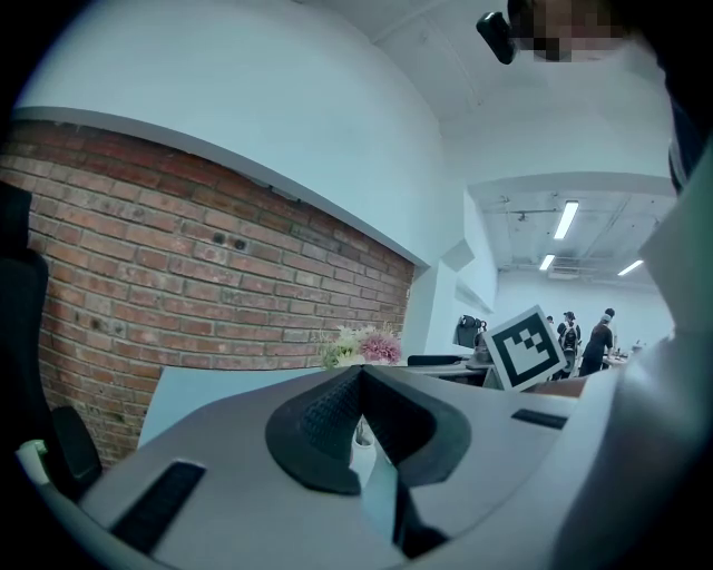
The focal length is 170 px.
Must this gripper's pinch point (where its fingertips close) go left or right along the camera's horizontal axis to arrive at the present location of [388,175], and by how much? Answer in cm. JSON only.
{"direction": "right", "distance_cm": 13.8}

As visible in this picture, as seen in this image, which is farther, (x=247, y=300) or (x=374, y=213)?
(x=374, y=213)

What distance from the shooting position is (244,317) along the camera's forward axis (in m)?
0.511

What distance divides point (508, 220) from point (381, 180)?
3.348 metres

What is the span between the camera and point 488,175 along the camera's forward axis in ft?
3.224

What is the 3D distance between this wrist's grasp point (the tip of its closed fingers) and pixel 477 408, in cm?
7.1

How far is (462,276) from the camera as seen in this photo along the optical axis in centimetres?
164.0

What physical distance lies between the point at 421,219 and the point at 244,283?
1005 millimetres

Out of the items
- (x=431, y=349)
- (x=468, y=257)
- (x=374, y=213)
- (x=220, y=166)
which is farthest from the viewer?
(x=468, y=257)

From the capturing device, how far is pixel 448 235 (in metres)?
1.061

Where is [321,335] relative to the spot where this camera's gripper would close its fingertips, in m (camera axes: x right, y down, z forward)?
(-0.178, 0.188, 0.615)

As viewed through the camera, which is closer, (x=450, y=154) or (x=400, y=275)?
(x=400, y=275)

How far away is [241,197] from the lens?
0.473 meters

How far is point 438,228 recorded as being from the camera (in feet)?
3.672

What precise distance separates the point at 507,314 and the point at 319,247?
5857 mm

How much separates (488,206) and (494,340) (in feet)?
11.016

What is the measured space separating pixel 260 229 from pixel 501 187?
1640 millimetres

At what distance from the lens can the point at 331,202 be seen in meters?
0.569

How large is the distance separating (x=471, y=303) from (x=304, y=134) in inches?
128.29

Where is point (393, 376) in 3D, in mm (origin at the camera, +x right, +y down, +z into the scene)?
(20, 57, 91)

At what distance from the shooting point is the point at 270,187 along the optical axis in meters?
0.535

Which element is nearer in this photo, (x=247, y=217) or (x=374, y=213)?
(x=247, y=217)

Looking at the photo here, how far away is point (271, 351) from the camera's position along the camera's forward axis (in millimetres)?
575

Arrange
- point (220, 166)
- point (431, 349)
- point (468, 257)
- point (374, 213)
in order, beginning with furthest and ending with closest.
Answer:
point (468, 257) → point (431, 349) → point (374, 213) → point (220, 166)

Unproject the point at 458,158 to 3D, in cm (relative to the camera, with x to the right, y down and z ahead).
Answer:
(87.8, -109.7, 117.0)

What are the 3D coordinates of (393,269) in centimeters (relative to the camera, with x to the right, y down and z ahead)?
(21.9, -7.6, 105.5)

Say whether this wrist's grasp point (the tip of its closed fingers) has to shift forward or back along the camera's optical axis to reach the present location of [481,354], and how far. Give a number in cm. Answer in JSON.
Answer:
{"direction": "forward", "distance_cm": 3.4}
